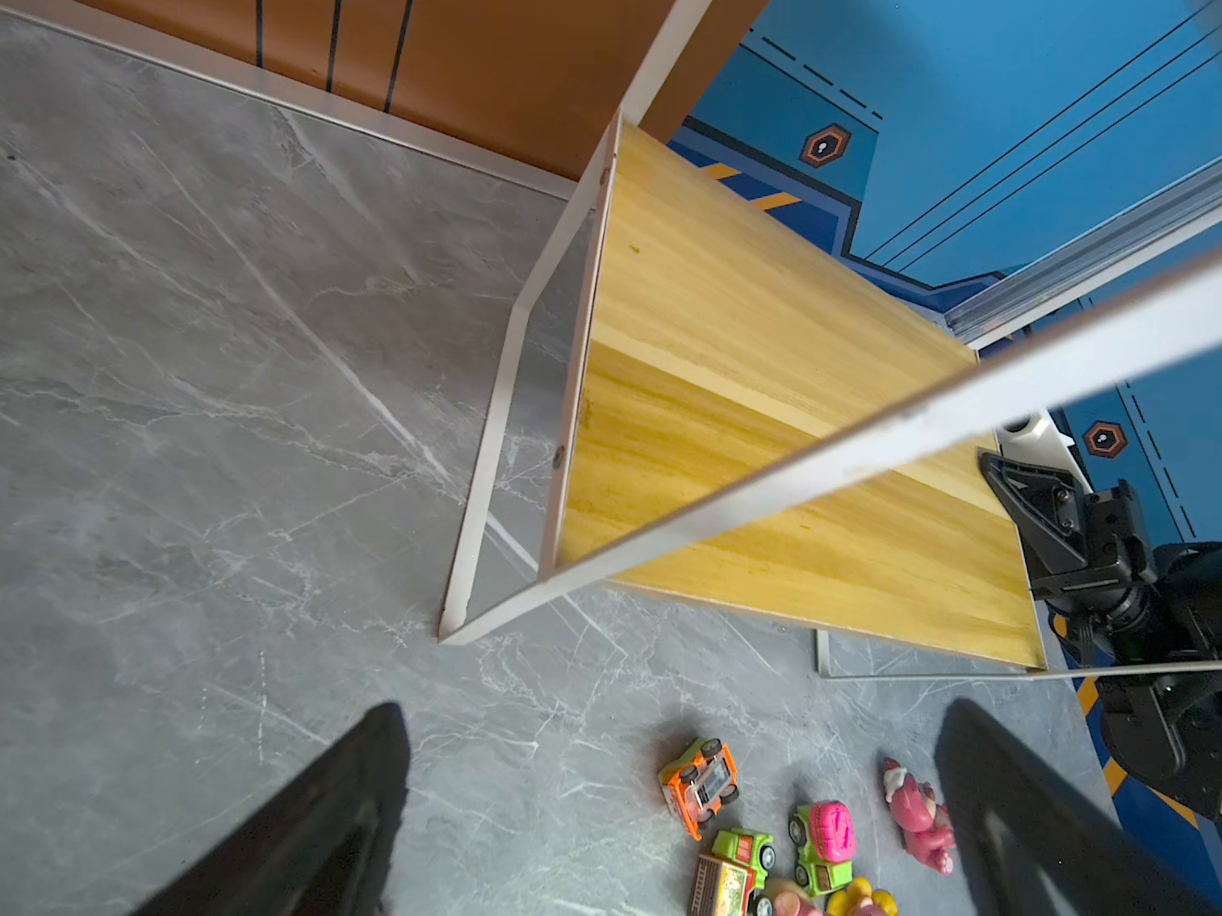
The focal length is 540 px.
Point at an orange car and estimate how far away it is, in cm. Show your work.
Position in the image: (700, 786)
Opposite edges: (672, 812), (732, 759)
Span in pixels = sqrt((732 - 672)^2 + (812 - 759)^2) = 80 px
Actual span ≈ 4.5 cm
Depth = focal length * actual span / span in pixels = 540 * 4.5 / 80 = 30.4 cm
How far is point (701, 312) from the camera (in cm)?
22.8
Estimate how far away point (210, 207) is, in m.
0.288
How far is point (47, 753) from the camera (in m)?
0.198
